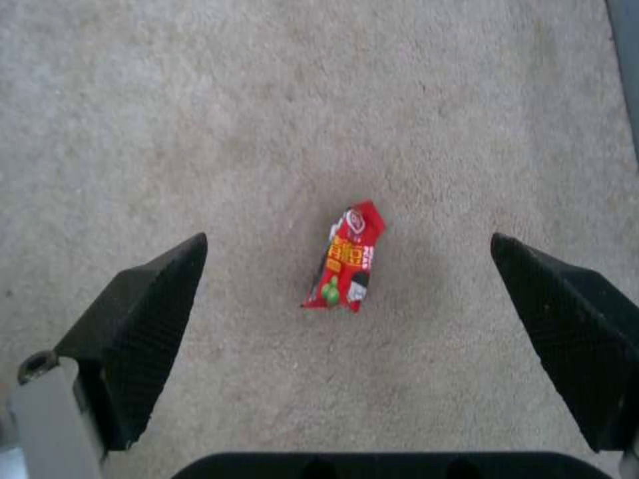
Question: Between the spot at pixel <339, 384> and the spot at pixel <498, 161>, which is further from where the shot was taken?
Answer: the spot at pixel <498, 161>

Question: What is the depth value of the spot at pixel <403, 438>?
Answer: 23.0cm

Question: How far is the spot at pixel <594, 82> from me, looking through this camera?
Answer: 28.9cm

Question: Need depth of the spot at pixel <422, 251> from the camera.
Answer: 24.6cm

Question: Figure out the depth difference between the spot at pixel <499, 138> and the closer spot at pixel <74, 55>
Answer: 6.2cm

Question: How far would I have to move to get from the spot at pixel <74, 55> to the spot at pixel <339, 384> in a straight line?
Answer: 23.4cm

